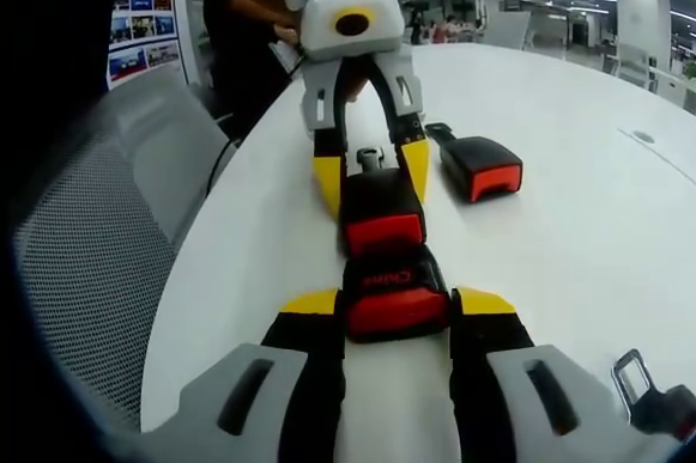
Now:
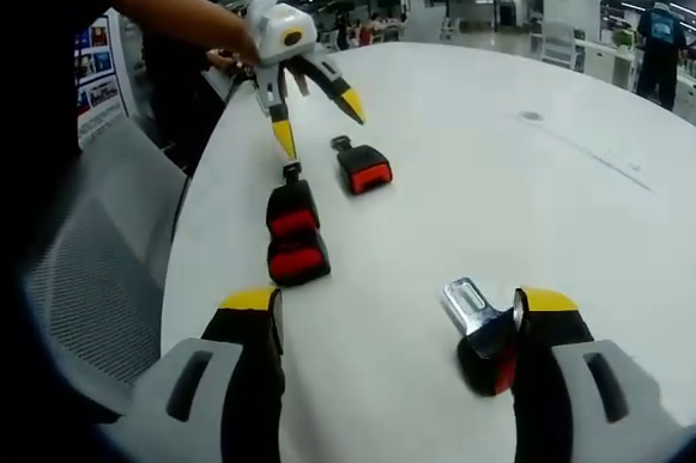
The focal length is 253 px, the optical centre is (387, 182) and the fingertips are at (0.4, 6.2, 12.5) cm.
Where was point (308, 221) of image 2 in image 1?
[412, 232]
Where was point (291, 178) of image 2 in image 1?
[367, 166]
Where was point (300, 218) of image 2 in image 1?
[399, 226]
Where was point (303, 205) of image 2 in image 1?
[402, 206]
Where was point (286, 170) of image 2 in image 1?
[362, 155]
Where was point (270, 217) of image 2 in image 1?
[346, 215]
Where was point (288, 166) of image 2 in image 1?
[363, 151]
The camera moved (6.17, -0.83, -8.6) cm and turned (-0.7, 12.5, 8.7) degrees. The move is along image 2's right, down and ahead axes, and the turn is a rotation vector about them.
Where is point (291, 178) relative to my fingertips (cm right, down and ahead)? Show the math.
Same point in image 1: (367, 166)
Lens distortion: too large to triangulate
Estimated depth ≈ 32.2 cm
Right of the camera ≈ -12.8 cm
Down from the camera ≈ -0.4 cm
Offset = (right, down, depth) - fingertips = (-12.8, -0.4, 32.2) - (0.4, 6.2, 12.5) = (-13.2, -6.6, 19.7) cm
Would closing now pinch that exact spot? no
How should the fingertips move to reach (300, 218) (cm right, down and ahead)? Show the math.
Same point in image 1: (399, 226)
Lens distortion: too large to triangulate
Estimated depth ≈ 22.5 cm
Right of the camera ≈ -8.2 cm
Down from the camera ≈ 3.4 cm
Offset = (right, down, depth) - fingertips = (-8.2, 3.4, 22.5) - (0.4, 6.2, 12.5) = (-8.6, -2.8, 10.0) cm
Would closing now pinch that exact spot? no
